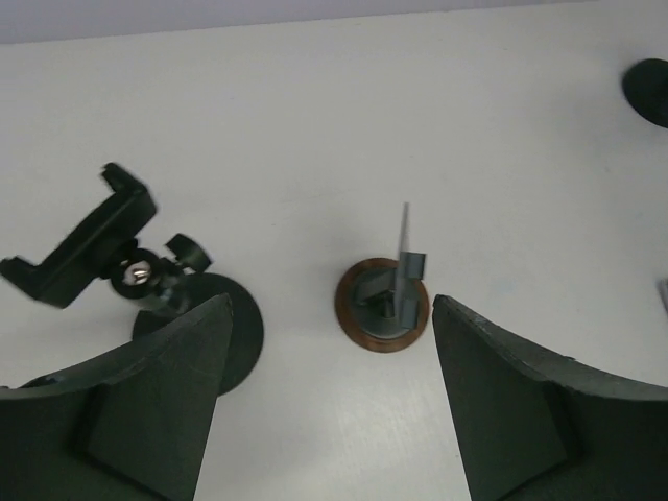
Let me know the depth of the surface at column 266, row 383. Measure in cm. Leave out the unit. 36
Guess how far the clamp-type holder located at column 85, row 245 is from the lens. Measure in cm. Leave out the unit. 19
Measured from the camera, is the surface at column 563, row 433 farther than the surface at column 437, row 62? Reply YES or NO. NO
Give me the depth of the surface at column 325, row 365. Measure in cm. Leave out the unit. 37
Tell me which of the surface at column 368, row 198 and the surface at column 646, row 90 is more distant from the lens. surface at column 646, row 90
Tell me how far into the scene the surface at column 177, row 52 sits, measured from the camera. Measure in cm. Leave out the unit. 47
Kindly provide the distance between the clamp-type holder located at column 85, row 245 and the surface at column 325, row 365. Measure in cm. Leave out the unit. 23
Estimate the distance that separates the surface at column 646, row 90 and the surface at column 563, row 433. Measure in cm. Leave out the unit. 67
